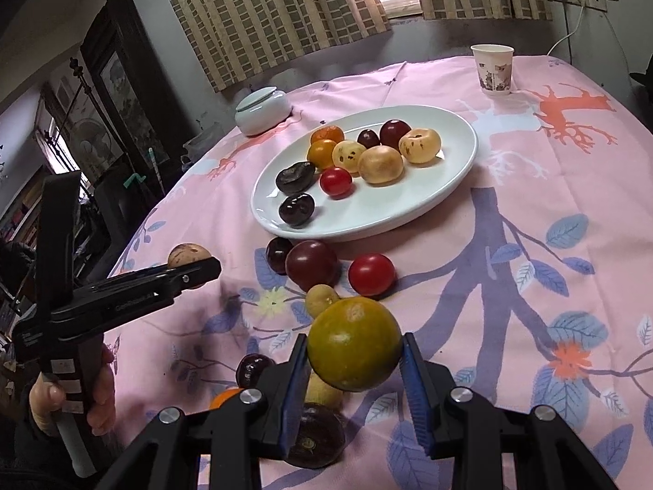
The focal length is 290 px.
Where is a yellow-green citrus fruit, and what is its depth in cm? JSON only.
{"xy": [354, 345], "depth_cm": 10.3}
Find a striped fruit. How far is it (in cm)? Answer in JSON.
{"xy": [187, 254], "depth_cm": 20.1}
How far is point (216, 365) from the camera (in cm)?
21.0
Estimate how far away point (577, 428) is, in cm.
10.1
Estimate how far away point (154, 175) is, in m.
1.46
